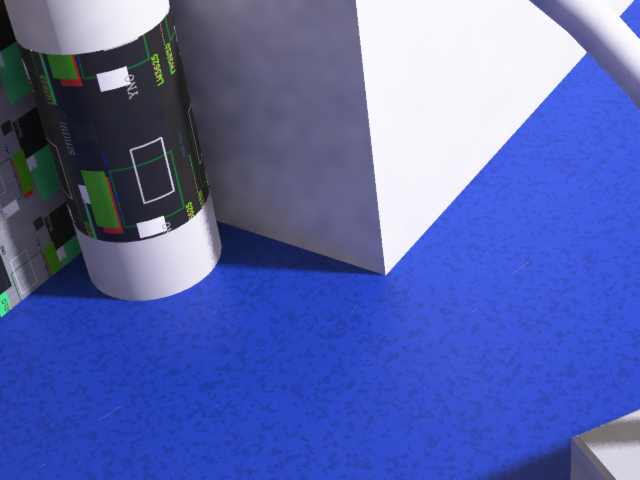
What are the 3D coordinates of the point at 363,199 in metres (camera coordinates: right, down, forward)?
(0.022, -0.021, 0.587)

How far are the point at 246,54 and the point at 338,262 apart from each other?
0.13 meters

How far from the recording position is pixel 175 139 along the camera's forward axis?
1.890ft

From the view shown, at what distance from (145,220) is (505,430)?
21.1cm

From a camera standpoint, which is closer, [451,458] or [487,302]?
[451,458]

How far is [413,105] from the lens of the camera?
58.7cm

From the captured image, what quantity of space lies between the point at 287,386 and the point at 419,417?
0.222 feet

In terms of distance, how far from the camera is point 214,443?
529mm

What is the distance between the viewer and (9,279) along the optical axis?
24.35 inches

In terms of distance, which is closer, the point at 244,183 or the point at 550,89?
the point at 244,183

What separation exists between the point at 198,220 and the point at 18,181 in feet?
0.32

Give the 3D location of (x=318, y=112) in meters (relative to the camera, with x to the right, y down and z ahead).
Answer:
(-0.001, -0.063, 0.570)

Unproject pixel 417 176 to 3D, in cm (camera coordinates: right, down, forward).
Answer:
(5.2, -3.4, 61.2)

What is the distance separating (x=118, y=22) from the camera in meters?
0.53

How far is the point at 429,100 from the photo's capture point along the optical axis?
1.970ft

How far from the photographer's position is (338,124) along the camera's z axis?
567 millimetres

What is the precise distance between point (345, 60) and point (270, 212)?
12.6 cm

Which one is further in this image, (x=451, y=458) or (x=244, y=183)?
(x=244, y=183)

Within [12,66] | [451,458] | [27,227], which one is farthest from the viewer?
[27,227]

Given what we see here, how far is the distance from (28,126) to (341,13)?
18.5 cm

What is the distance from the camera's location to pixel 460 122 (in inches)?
25.15

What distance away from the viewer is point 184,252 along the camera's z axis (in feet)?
2.00

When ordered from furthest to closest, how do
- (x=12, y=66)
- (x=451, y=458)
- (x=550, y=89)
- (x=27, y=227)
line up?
(x=550, y=89) > (x=27, y=227) > (x=12, y=66) > (x=451, y=458)
